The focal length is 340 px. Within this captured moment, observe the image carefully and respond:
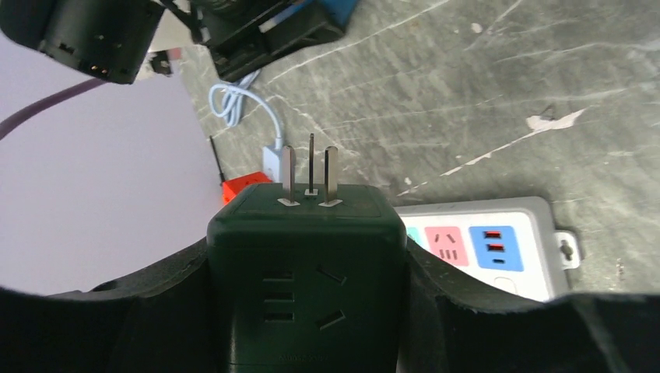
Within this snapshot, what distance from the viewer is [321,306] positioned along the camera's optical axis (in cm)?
9.6

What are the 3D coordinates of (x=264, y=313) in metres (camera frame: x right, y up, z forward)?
(-0.019, -0.036, 0.097)

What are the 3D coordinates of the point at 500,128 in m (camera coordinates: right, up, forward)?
(0.125, 0.044, 0.245)

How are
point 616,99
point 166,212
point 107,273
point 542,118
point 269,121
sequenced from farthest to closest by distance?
point 166,212 > point 107,273 > point 269,121 > point 542,118 > point 616,99

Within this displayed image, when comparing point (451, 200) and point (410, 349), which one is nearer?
point (410, 349)

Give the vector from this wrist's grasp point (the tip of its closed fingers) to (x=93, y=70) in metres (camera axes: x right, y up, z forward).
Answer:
(-0.126, 0.084, 0.037)

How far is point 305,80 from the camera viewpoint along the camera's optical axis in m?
0.403

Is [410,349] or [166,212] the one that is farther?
[166,212]

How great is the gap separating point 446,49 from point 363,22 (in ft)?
0.304

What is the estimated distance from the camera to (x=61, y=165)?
1.845ft

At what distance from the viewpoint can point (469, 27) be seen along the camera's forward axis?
241mm

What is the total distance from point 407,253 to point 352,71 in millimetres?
274

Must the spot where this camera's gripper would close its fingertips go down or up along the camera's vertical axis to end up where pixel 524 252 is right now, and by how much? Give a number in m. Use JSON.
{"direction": "down", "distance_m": 0.026}

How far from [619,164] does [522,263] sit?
0.083m

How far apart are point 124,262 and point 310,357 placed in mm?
583

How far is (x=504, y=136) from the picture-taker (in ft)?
0.802

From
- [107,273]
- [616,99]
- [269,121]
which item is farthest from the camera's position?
[107,273]

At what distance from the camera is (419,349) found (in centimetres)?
9.0

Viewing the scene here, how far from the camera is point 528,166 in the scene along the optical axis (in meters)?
0.237

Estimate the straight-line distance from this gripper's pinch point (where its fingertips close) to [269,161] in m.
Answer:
0.336

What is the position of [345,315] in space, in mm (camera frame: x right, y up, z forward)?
(5, -37, 97)

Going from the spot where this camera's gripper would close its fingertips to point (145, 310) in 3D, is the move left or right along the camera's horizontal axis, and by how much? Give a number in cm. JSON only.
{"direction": "left", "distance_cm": 3.0}

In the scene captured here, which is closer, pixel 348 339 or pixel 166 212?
pixel 348 339

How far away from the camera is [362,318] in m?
0.097

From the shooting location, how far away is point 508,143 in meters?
0.243

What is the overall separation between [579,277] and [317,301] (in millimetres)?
227

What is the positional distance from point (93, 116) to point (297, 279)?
0.690m
